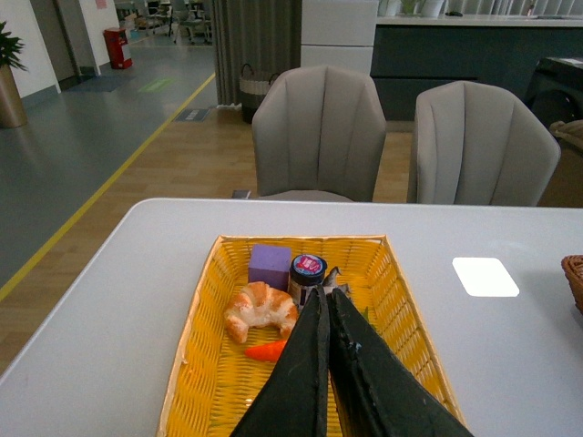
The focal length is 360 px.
Point to a yellow tray.

(205,364)

Determine whether pixel (78,302) is located at a distance greater than 0.3 m from the camera. Write 1 for yes and 0 for no.

1

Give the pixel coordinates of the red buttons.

Can't see any red buttons.

